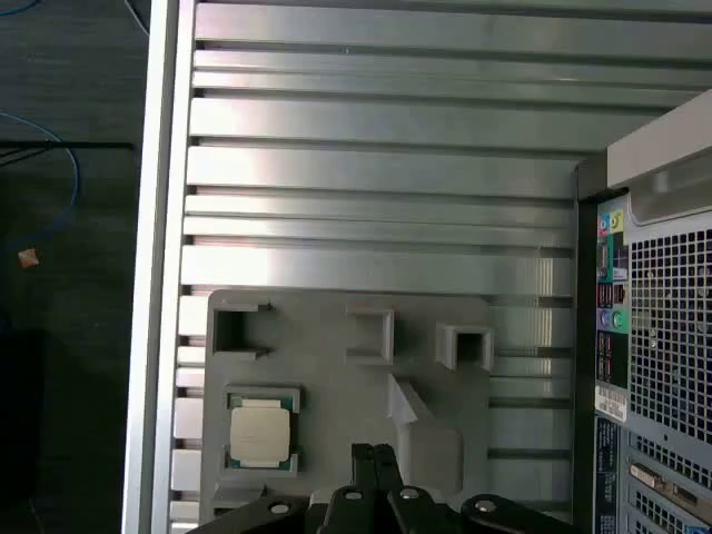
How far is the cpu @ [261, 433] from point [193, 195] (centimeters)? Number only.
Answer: 19.3
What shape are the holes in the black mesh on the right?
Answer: Small squares
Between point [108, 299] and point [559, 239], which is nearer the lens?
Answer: point [559, 239]
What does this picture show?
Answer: It shows a top-down view of a grey fixture with a square metal-topped chip on a ribbed metal table, with a black gripper at the bottom edge and a computer's port panel on the right.
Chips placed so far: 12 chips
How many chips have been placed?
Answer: So far, 12 chips have been placed.
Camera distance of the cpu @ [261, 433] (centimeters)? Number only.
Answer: 31.9
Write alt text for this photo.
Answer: A robot gripper above a grey fixture holding a square chip on a slatted metal surface, beside a computer case.
